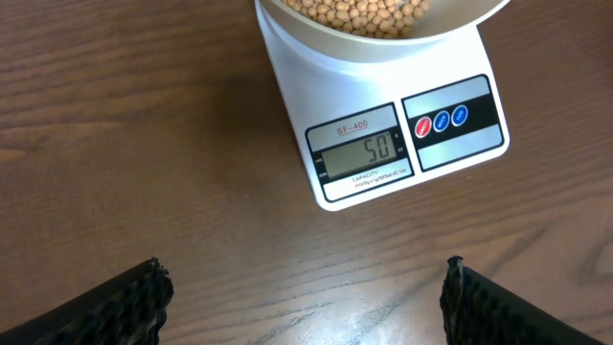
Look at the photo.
How far do you have to raise or lower the gripper, in its own frame, to point straight at the white scale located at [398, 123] (meters)?
Answer:
0.006 up
Relative to where the hand is now, is the white scale left or right?
Answer:
right
Fingertips to the display: how far (meters)? Leave out the unit.
Answer:
0.142
how much further does the gripper need to advance to be level with the white scale
Use meters. Leave out the unit.
Answer:
0.145
